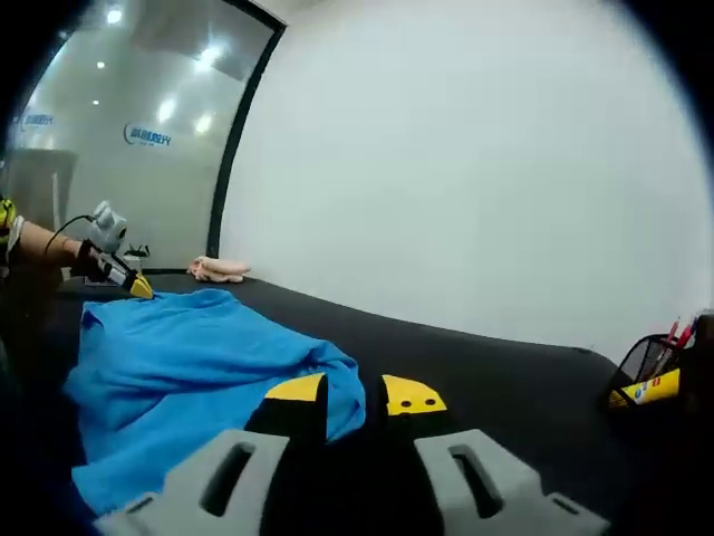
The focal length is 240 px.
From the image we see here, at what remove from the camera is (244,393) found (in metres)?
0.183

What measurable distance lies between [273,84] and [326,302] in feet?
3.374

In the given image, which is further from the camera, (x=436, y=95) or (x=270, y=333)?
(x=436, y=95)

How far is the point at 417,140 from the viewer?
51.2cm

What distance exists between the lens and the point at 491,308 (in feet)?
1.446

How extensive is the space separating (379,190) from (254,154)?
0.616 metres

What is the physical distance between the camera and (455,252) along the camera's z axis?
48.0cm

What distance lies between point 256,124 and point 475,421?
1.194 m

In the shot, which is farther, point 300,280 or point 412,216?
point 300,280

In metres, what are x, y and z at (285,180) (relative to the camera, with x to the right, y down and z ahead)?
(-0.242, -0.299, 0.737)

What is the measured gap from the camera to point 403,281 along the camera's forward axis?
54.4 centimetres

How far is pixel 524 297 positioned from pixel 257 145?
3.465 feet

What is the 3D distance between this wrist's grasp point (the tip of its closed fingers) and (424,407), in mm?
53

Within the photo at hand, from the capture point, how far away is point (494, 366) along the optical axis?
29.1 centimetres

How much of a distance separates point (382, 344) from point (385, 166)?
1.403ft

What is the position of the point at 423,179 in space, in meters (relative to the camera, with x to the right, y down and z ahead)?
(0.158, -0.209, 0.511)

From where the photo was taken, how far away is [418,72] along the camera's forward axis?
1.619 feet

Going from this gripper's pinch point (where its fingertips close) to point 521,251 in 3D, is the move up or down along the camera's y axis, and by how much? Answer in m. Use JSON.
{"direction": "up", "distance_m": 0.089}

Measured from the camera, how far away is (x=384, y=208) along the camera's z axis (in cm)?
56.3

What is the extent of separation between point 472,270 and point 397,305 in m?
0.194

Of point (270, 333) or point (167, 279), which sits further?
point (167, 279)

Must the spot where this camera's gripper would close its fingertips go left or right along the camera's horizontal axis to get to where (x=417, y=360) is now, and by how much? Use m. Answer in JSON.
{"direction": "right", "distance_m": 0.079}

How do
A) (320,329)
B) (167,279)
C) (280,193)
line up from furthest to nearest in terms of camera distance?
(280,193) > (167,279) > (320,329)

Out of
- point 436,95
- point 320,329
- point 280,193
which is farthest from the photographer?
point 280,193

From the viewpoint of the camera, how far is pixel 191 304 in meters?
0.338

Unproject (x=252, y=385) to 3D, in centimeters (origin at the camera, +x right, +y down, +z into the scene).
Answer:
(-10.4, 11.8, 19.9)

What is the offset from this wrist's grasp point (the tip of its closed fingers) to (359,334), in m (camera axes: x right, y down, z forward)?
(-0.005, 0.063, 0.280)
